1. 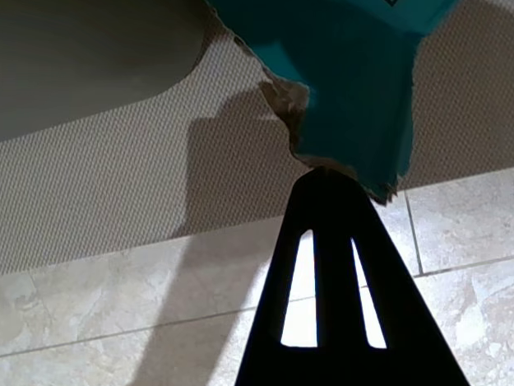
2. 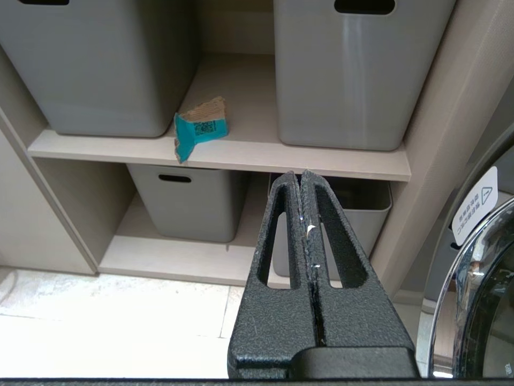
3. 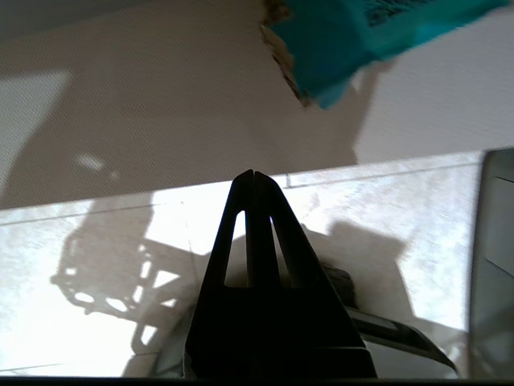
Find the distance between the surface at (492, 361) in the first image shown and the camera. Approximately 62.9 cm.
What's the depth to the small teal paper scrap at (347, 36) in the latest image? Somewhere near 16.5 cm.
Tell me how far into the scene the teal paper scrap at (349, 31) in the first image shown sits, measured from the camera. Around 17.1 cm.
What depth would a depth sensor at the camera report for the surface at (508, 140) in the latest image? 21.5 cm from the camera.
